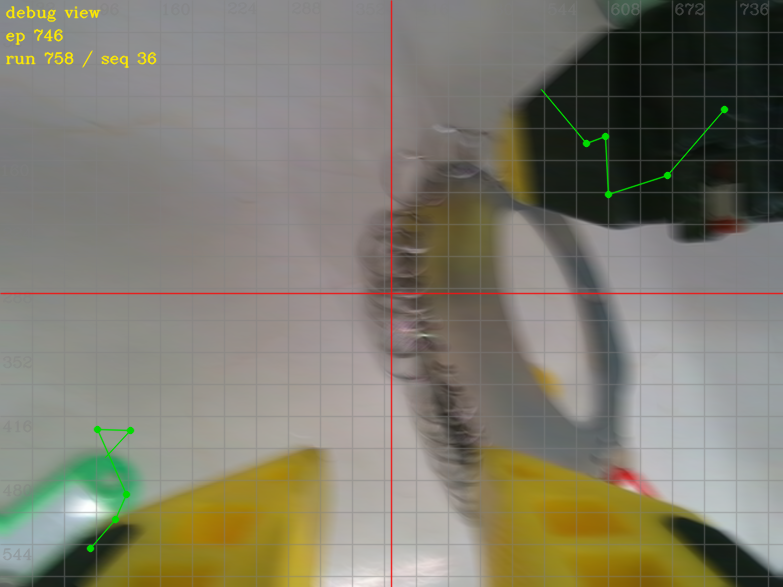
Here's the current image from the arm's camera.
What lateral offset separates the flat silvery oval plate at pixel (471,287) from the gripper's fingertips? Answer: 3.4 cm to the right
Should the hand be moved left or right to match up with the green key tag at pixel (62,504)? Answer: left
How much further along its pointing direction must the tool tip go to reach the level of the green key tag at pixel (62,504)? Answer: 3.0 cm
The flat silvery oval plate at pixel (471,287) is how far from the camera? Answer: 21.9 cm
